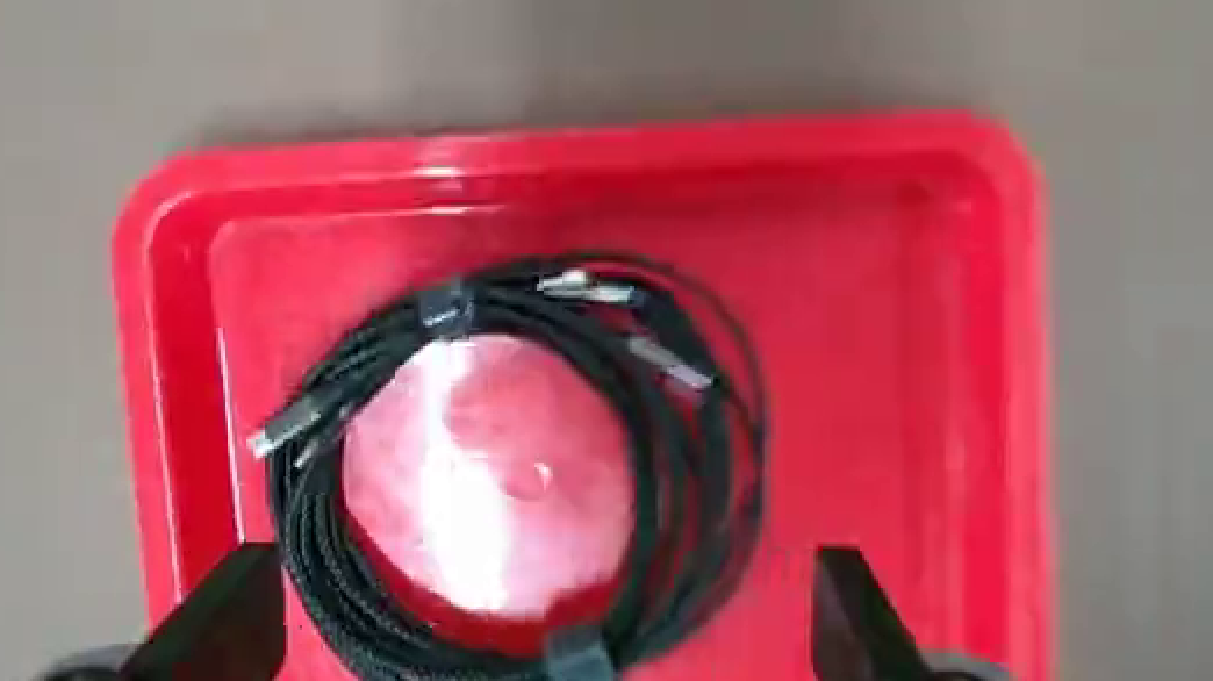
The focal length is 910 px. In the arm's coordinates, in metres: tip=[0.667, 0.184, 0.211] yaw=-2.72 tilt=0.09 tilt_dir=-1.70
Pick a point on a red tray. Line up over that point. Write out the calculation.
Red tray: pixel (870, 242)
Spot straight below the gripper: (566, 367)
Gap right in the image ≈ 0.124 m
Gap up in the image ≈ 0.050 m
Image right, in the arm's axes = (cos(yaw), sin(yaw)) = (cos(-2.72), sin(-2.72)) = (-0.912, -0.409)
Image up, in the arm's axes = (-sin(yaw), cos(yaw)) = (0.409, -0.912)
Move = gap right · image right + gap up · image up = 0.124 · (-0.912, -0.409) + 0.050 · (0.409, -0.912) = (-0.093, -0.096) m
New position = tip + move = (0.667, 0.184) + (-0.093, -0.096) = (0.574, 0.088) m
Length of the move = √((-0.093)² + (-0.096)²) = 0.134 m
Lined up before moving (within 0.02 m)? 0.134 ≥ 0.02, so no
